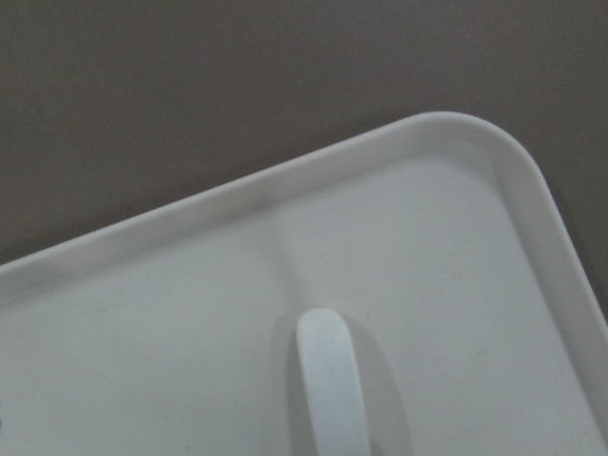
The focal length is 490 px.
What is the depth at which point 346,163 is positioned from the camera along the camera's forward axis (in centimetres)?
16.8

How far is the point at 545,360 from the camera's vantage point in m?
0.166

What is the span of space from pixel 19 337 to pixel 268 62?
12.5 cm

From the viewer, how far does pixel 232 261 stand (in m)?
0.165

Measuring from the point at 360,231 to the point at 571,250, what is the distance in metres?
0.071

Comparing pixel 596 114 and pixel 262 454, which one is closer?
pixel 262 454

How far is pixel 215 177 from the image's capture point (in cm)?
16.8

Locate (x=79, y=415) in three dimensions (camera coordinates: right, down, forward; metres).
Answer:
(-0.072, 0.060, 0.156)

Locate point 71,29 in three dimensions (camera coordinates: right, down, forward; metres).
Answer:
(-0.081, -0.070, 0.171)

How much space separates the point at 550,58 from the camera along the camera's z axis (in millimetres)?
180

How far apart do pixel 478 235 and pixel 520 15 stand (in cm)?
8.3

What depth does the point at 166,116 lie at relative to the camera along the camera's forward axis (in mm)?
170

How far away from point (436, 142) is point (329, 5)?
6.2 cm

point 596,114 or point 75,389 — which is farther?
point 596,114

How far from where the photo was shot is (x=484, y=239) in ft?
0.558

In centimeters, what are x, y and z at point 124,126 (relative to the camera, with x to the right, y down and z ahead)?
(-6.1, -3.5, 16.8)

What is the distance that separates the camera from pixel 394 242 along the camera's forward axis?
168 mm

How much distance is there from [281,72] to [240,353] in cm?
9.7

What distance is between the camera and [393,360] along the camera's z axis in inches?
6.44

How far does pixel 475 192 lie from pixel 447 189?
0.010 m
